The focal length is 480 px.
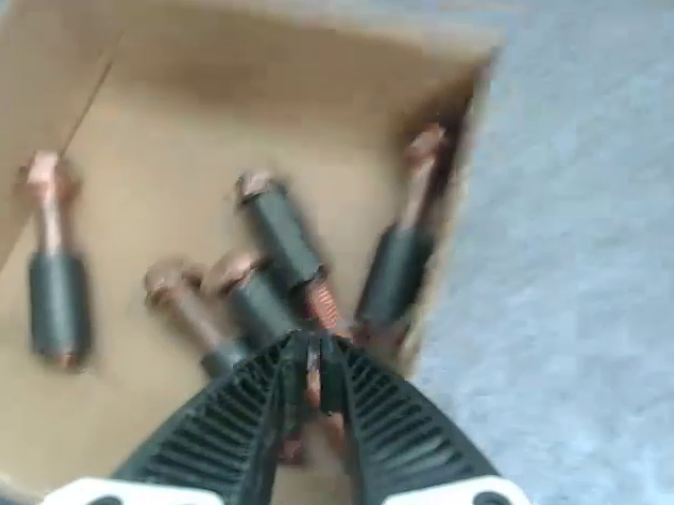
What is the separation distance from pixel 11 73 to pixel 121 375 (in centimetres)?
10.7

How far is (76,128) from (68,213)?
3.8 cm

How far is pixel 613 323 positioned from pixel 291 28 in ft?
0.451

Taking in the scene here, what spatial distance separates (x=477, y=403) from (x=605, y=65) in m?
0.135

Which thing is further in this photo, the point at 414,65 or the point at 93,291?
the point at 93,291

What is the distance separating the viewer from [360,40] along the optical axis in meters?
0.144

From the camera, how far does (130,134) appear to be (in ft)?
0.630

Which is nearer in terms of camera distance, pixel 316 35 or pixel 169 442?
pixel 169 442

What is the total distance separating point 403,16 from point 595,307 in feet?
0.438

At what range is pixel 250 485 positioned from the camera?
8.3 centimetres

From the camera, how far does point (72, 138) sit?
193 millimetres

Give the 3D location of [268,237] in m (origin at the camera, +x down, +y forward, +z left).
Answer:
(-0.005, 0.160, 0.022)

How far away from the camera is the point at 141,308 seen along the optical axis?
0.567ft

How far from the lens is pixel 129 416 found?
0.521 ft

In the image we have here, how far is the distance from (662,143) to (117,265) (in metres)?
0.201

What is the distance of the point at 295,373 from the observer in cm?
11.4

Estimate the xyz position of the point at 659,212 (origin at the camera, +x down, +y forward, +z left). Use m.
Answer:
(-0.014, 0.164, -0.110)

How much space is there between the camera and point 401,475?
81mm

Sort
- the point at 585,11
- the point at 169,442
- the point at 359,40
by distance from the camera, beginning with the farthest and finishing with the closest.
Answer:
the point at 585,11, the point at 359,40, the point at 169,442

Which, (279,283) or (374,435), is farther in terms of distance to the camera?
(279,283)

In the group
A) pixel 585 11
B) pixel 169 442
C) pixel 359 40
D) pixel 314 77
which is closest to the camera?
pixel 169 442

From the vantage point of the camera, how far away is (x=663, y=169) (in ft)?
0.550

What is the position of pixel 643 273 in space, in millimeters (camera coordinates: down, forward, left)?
(7, 159, -102)
